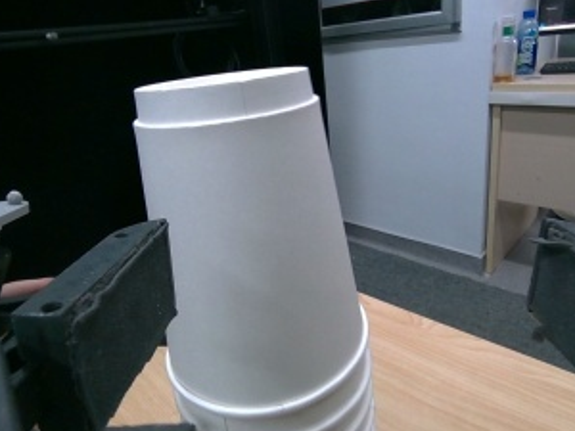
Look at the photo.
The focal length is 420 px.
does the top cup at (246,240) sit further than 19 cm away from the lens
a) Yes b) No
b
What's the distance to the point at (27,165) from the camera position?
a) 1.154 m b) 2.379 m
a
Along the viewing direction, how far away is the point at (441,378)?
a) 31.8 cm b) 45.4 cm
b
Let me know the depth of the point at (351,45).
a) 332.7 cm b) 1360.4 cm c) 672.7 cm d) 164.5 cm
d
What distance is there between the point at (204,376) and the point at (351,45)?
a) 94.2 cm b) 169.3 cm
b
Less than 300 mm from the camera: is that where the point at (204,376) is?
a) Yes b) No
a
